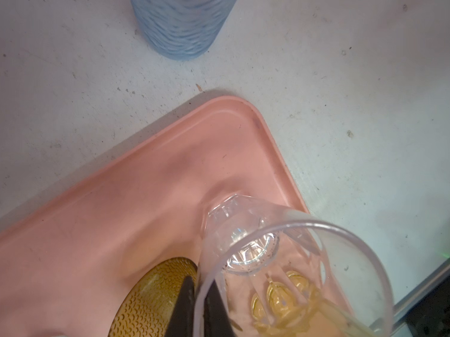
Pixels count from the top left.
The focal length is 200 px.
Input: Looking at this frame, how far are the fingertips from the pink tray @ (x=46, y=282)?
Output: 137mm
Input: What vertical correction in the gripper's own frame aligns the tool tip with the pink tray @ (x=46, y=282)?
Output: down 53mm
